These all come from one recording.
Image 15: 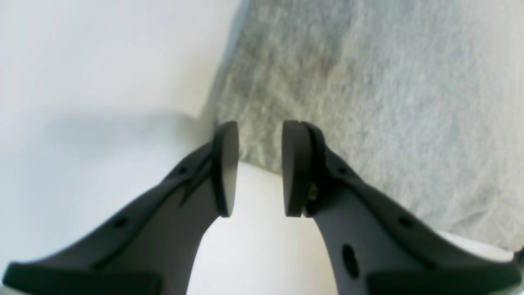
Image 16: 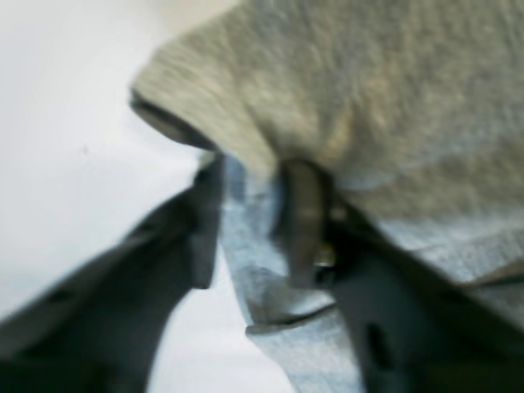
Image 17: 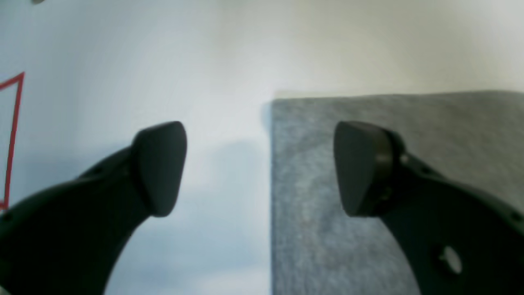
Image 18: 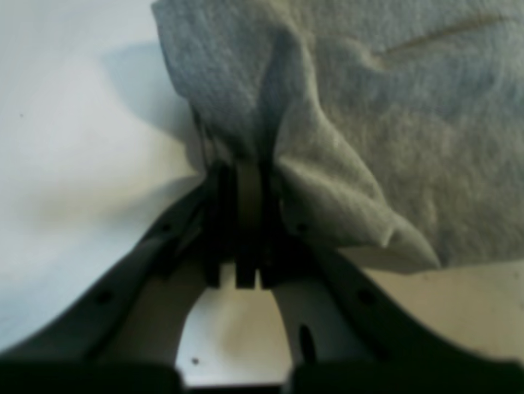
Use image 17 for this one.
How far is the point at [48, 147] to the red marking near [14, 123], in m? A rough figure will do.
about 0.08 meters

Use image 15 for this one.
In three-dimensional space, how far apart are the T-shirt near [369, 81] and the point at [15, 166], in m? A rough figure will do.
about 0.23 meters

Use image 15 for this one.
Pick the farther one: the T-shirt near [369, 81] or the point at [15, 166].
the T-shirt near [369, 81]

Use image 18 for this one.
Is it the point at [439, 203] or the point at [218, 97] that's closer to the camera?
the point at [218, 97]

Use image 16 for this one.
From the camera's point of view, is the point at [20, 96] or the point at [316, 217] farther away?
the point at [20, 96]

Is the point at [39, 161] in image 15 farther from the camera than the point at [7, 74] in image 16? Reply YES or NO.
NO

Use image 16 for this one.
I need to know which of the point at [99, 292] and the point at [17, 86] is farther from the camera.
the point at [17, 86]

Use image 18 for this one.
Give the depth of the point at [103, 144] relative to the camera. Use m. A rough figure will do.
about 0.11 meters

